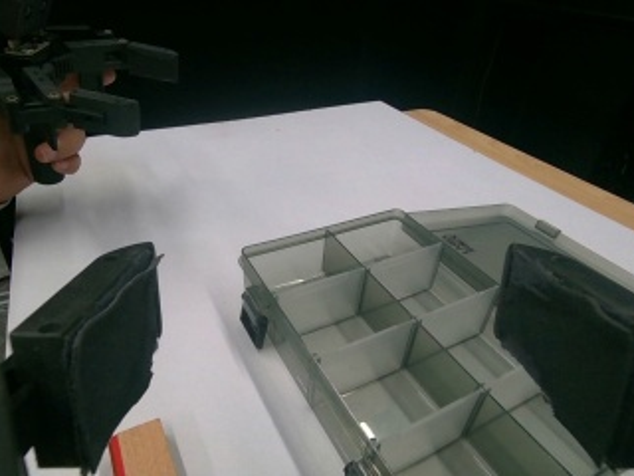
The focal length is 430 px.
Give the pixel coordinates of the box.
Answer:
[387, 326]

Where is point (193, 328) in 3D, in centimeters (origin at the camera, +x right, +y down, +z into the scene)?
(-7.9, 5.8, 27.1)

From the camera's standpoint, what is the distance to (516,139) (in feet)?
5.449

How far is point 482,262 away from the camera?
1.111 feet

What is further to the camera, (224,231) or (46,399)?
(224,231)

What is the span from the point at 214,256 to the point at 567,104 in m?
1.537

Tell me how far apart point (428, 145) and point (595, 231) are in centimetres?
21.3

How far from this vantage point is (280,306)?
235 mm

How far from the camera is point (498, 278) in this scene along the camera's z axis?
0.326 meters

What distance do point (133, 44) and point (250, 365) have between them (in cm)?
26.0

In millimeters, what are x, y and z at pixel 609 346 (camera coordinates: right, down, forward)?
(45, 17, 69)

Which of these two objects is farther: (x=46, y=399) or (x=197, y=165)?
(x=197, y=165)

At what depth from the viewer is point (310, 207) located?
406 millimetres

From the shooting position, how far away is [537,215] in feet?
1.400

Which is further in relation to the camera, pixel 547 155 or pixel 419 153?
pixel 547 155

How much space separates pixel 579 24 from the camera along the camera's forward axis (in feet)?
3.958

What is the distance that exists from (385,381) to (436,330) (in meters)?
0.042

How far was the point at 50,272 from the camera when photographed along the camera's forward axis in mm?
301
